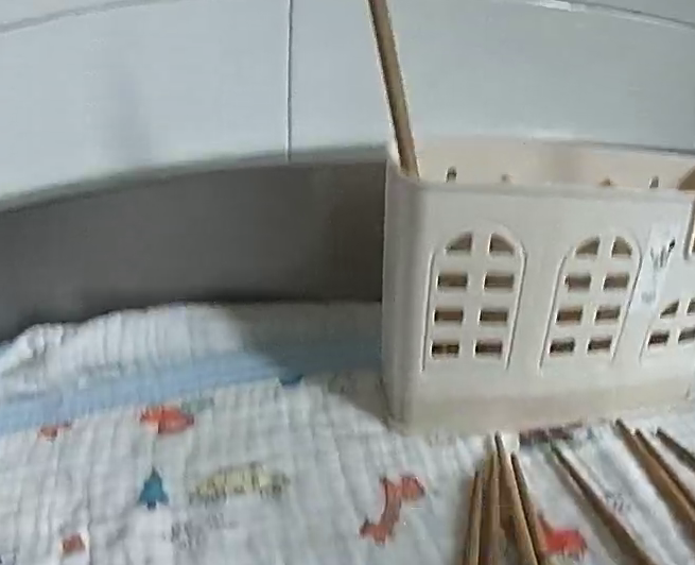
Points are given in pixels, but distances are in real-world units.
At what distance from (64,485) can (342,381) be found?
0.563ft

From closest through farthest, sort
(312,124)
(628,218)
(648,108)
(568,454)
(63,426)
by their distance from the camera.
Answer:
(628,218) < (568,454) < (63,426) < (312,124) < (648,108)

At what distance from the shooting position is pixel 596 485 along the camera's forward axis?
30.2 cm

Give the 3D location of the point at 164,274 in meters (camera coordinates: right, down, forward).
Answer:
(-0.117, -0.009, 0.410)

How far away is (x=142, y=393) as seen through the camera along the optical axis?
376mm

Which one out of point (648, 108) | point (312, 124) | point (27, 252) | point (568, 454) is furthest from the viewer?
point (648, 108)

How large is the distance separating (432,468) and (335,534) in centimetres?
6.5

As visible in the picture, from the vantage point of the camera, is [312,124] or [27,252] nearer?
[27,252]

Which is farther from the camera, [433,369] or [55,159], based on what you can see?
[55,159]

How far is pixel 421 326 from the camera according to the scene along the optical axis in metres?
0.317

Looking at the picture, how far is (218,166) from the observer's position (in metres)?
0.398

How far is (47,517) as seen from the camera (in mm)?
291

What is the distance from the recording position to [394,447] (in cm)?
33.3

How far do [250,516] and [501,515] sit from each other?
0.120 meters

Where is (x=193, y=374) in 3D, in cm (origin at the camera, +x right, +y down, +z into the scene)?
(-9.4, 5.2, 39.0)

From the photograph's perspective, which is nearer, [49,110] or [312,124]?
[49,110]

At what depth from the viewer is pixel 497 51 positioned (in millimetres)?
422

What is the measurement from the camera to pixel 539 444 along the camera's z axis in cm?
33.2

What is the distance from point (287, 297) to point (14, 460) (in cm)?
20.3

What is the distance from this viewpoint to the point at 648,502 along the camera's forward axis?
290mm

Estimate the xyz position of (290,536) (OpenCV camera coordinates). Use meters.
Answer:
(-0.028, 0.113, 0.280)

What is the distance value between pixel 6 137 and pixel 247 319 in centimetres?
20.1

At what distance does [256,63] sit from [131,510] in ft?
0.872
